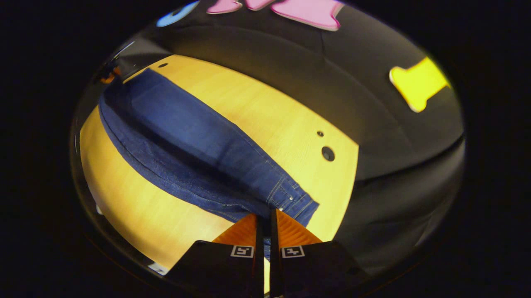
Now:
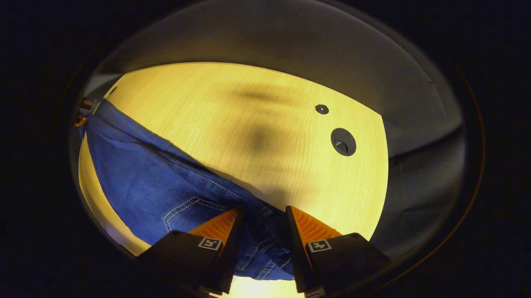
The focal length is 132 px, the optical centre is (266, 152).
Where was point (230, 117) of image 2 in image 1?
[273, 125]
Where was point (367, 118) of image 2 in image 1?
[347, 145]
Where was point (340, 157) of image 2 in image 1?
[324, 162]
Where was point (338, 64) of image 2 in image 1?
[337, 110]
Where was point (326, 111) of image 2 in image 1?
[322, 135]
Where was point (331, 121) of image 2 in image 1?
[323, 142]
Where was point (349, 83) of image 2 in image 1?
[340, 121]
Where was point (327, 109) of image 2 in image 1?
[323, 134]
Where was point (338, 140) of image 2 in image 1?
[325, 152]
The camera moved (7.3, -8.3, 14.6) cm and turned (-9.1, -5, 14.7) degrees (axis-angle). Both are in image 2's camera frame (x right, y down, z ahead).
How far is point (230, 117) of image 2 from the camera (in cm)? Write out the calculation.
In image 1: (273, 125)
Lens distortion: too large to triangulate
Depth by eye ≈ 18.5 cm
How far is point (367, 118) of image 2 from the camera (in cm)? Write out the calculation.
In image 1: (347, 145)
Lens distortion: too large to triangulate
Depth by eye ≈ 23.3 cm
